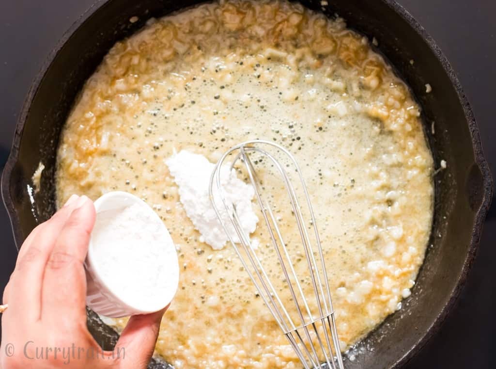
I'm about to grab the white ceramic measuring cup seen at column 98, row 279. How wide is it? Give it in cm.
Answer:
6.1
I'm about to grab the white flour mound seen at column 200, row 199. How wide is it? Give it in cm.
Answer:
3.8
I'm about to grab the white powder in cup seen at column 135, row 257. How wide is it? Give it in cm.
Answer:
5.5
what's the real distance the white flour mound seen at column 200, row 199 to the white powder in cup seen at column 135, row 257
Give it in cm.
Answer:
8.7
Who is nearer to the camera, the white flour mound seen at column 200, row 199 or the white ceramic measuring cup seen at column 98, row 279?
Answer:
white ceramic measuring cup
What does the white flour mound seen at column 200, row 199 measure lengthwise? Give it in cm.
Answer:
6.6
